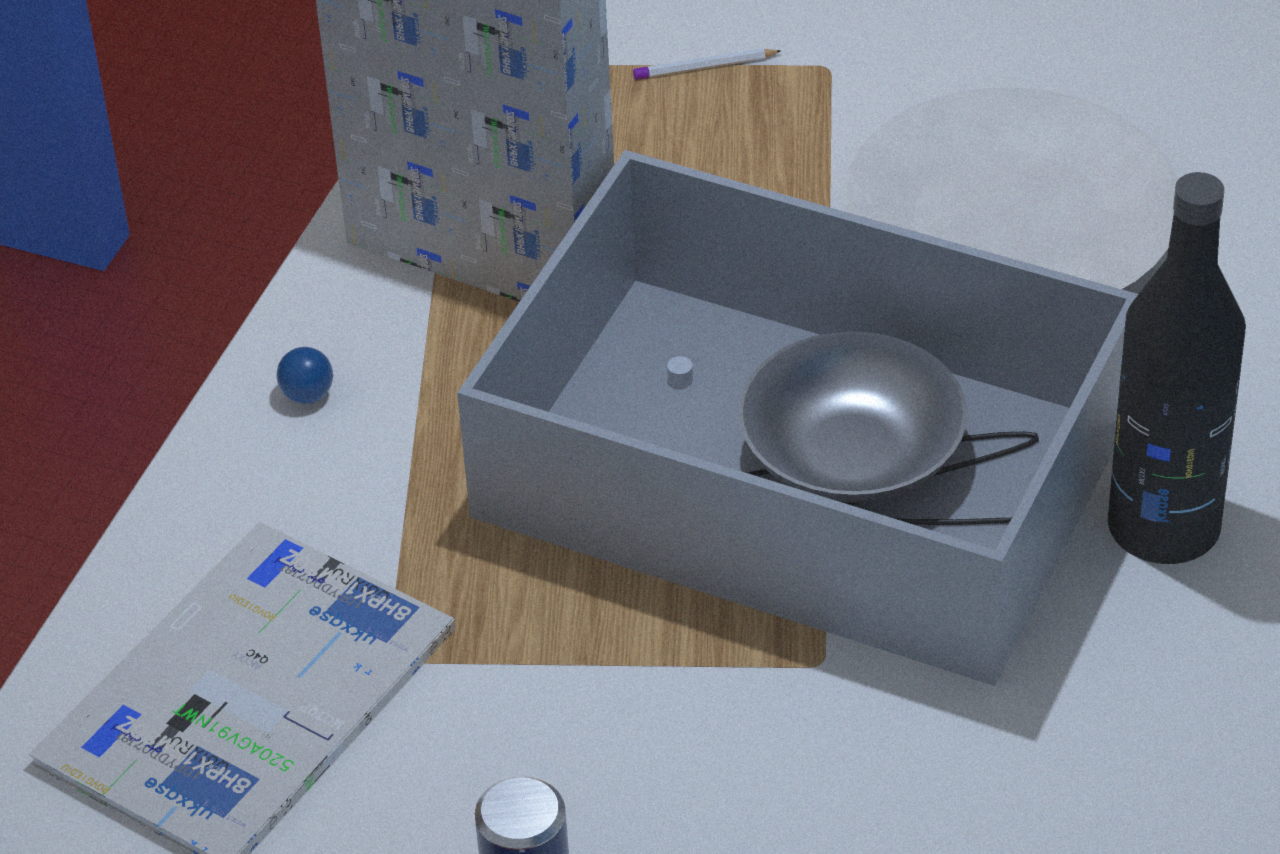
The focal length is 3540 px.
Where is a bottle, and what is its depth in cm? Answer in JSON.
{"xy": [1178, 391], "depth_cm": 224.0}
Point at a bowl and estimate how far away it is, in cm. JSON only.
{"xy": [852, 415], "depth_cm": 244.6}
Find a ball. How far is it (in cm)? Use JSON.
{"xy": [304, 375], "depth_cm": 246.0}
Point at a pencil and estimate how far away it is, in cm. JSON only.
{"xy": [703, 63], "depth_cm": 272.0}
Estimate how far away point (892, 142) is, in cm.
263.4
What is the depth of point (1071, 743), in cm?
225.2
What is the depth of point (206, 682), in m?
2.298
